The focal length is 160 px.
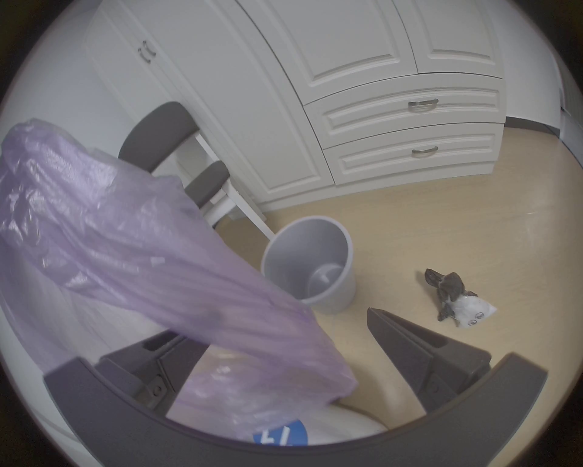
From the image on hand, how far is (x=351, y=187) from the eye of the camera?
698 mm

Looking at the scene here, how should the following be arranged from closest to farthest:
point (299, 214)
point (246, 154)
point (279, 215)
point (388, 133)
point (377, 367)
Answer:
point (377, 367) → point (388, 133) → point (246, 154) → point (299, 214) → point (279, 215)

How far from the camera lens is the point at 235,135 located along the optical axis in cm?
58.0

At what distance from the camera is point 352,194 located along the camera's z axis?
723 mm

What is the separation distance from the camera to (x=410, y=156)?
0.490 meters

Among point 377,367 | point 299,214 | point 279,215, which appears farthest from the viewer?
point 279,215

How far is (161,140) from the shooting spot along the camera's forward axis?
0.473 meters

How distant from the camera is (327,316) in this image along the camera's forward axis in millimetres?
463

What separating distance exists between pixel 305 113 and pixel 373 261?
0.566 meters

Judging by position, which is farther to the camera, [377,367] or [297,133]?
[297,133]

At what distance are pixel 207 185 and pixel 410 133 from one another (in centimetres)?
68.6

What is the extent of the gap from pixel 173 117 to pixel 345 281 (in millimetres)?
834

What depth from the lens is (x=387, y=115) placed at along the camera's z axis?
0.400 m

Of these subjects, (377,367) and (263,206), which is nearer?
(377,367)

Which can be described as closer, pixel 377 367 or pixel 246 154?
pixel 377 367

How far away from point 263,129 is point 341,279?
0.596m

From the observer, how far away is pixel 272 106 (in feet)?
1.529

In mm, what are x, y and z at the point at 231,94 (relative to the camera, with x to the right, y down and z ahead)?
(-220, -509, 435)

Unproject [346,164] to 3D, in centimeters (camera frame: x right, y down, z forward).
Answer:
(22.8, -28.9, 60.2)

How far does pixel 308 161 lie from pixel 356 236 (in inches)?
14.41

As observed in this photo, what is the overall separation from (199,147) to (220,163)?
0.256 m

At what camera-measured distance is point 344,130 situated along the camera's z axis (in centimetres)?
49.0

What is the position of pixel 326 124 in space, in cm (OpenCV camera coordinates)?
(12.5, -39.0, 48.6)
